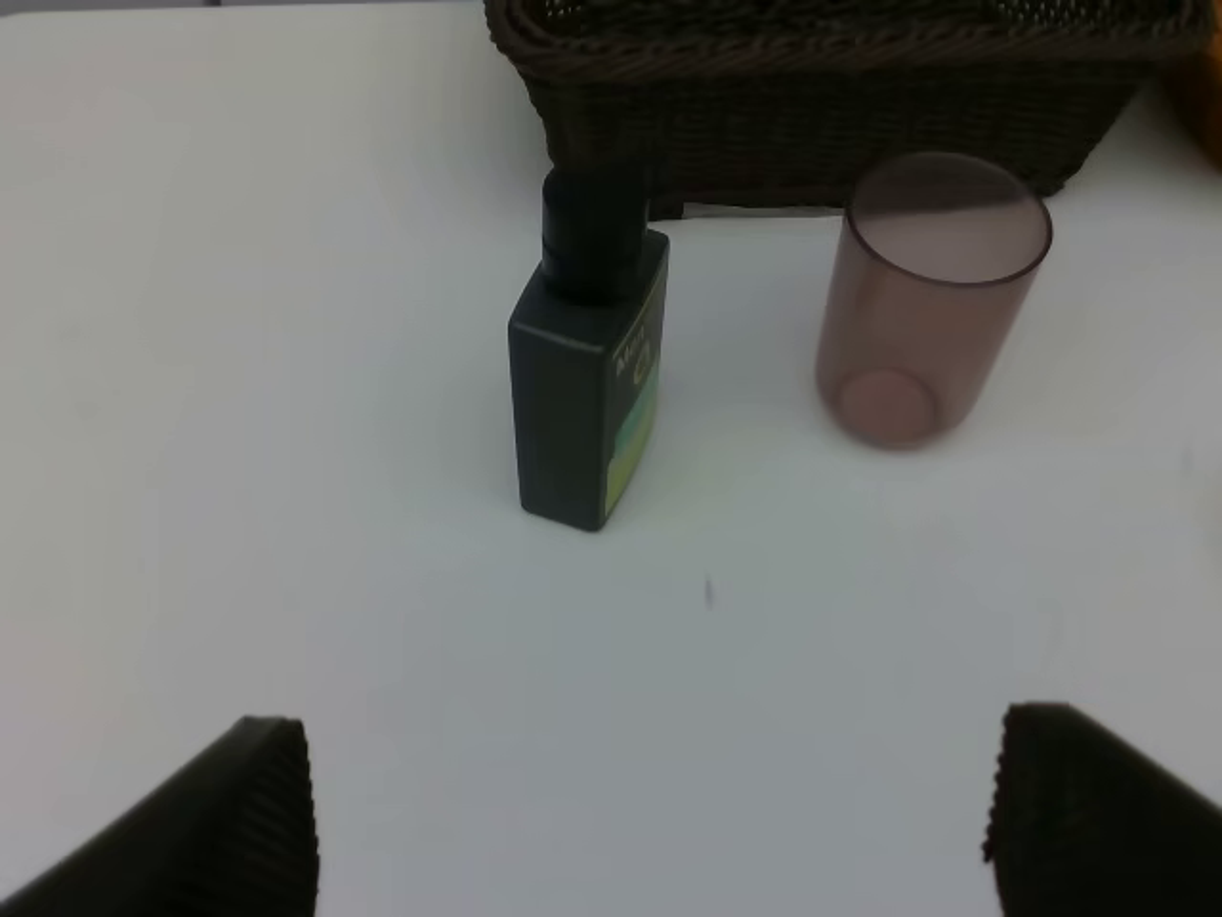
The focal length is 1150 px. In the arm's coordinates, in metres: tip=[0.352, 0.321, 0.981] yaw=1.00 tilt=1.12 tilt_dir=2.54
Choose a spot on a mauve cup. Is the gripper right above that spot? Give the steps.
Mauve cup: at (944, 237)
Going straight down, the gripper lands: below the picture
Error right in the picture ≈ 0.123 m
Error up in the picture ≈ 0.274 m
Picture right, in the arm's axes = (cos(yaw), sin(yaw)) = (cos(1.00), sin(1.00)) = (0.540, 0.841)
Picture up, in the arm's axes = (-sin(yaw), cos(yaw)) = (-0.841, 0.540)
Move = error right × picture right + error up × picture up = 0.123 × (0.540, 0.841) + 0.274 × (-0.841, 0.540) = (-0.164, 0.251) m
Target = tip + move = (0.352, 0.321) + (-0.164, 0.251) = (0.188, 0.572) m
Distance to move = √((-0.164)² + 0.251²) = 0.300 m
Lined up (within 0.02 m)? 0.300 ≥ 0.02, so no
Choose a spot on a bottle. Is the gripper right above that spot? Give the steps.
Bottle: at (587, 316)
Going straight down, the gripper lands: below the picture
Error right in the picture ≈ -0.005 m
Error up in the picture ≈ 0.202 m
Picture right, in the arm's axes = (cos(yaw), sin(yaw)) = (cos(1.00), sin(1.00)) = (0.540, 0.841)
Picture up, in the arm's axes = (-sin(yaw), cos(yaw)) = (-0.841, 0.540)
Move = error right × picture right + error up × picture up = -0.005 × (0.540, 0.841) + 0.202 × (-0.841, 0.540) = (-0.173, 0.105) m
Target = tip + move = (0.352, 0.321) + (-0.173, 0.105) = (0.179, 0.426) m
Distance to move = √((-0.173)² + 0.105²) = 0.202 m
Lined up (within 0.02 m)? 0.202 ≥ 0.02, so no
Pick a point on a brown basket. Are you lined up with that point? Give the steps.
Brown basket: at (760, 104)
Going straight down, the gripper lands: below the picture
Error right in the picture ≈ 0.064 m
Error up in the picture ≈ 0.359 m
Picture right, in the arm's axes = (cos(yaw), sin(yaw)) = (cos(1.00), sin(1.00)) = (0.540, 0.841)
Picture up, in the arm's axes = (-sin(yaw), cos(yaw)) = (-0.841, 0.540)
Move = error right × picture right + error up × picture up = 0.064 × (0.540, 0.841) + 0.359 × (-0.841, 0.540) = (-0.267, 0.248) m
Target = tip + move = (0.352, 0.321) + (-0.267, 0.248) = (0.085, 0.569) m
Distance to move = √((-0.267)² + 0.248²) = 0.364 m
Lined up (within 0.02 m)? 0.364 ≥ 0.02, so no
